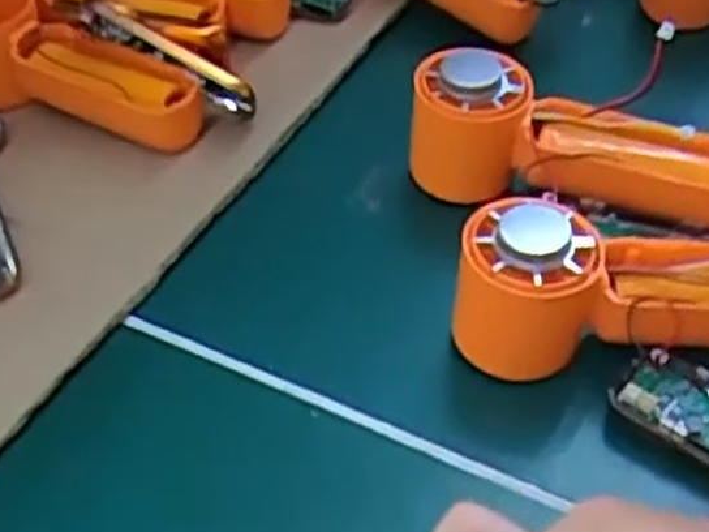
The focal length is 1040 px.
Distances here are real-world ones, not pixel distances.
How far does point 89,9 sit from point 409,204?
152 millimetres

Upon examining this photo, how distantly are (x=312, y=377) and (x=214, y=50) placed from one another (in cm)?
17.4

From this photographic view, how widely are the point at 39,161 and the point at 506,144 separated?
0.19m

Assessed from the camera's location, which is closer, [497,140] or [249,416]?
[249,416]

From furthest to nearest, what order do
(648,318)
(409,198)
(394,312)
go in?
1. (409,198)
2. (394,312)
3. (648,318)

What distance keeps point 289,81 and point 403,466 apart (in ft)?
0.78

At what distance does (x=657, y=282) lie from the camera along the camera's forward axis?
332 millimetres

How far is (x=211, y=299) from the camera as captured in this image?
1.223 ft

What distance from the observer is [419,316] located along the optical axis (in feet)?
1.21

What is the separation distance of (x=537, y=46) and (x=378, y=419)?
0.750 ft

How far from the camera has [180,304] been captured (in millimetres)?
373

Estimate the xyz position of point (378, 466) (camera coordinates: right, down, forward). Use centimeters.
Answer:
(0.8, 6.3, 32.7)

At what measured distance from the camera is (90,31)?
426mm

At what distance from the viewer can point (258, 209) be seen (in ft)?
1.34

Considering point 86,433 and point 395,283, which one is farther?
point 395,283

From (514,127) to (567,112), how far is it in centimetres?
2.3

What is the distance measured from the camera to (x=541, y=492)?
0.32m

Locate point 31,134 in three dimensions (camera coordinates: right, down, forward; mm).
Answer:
(-138, -56, 441)

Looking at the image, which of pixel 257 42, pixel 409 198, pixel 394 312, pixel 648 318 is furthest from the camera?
pixel 257 42

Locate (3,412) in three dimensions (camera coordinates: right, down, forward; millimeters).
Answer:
(-121, 50, 355)

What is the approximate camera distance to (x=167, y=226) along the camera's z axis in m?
0.41

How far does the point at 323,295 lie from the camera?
0.38 metres
